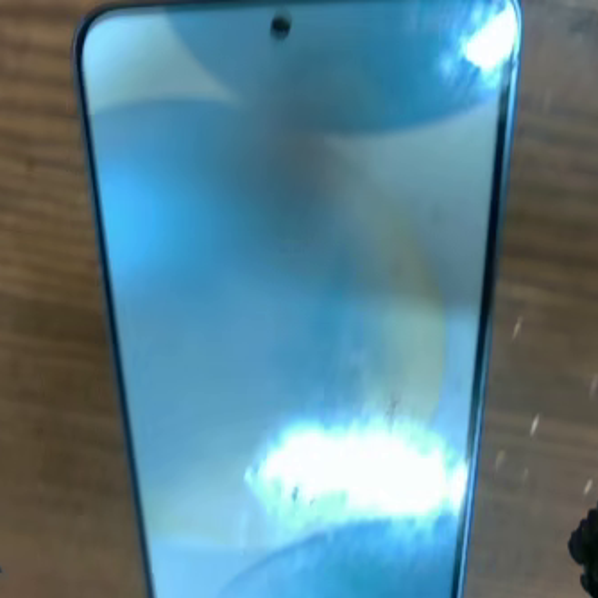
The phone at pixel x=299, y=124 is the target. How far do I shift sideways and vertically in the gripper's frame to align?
It's 0.3 inches to the right and 2.3 inches up.
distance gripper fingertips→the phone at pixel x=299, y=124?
About 2.7 inches straight-line.
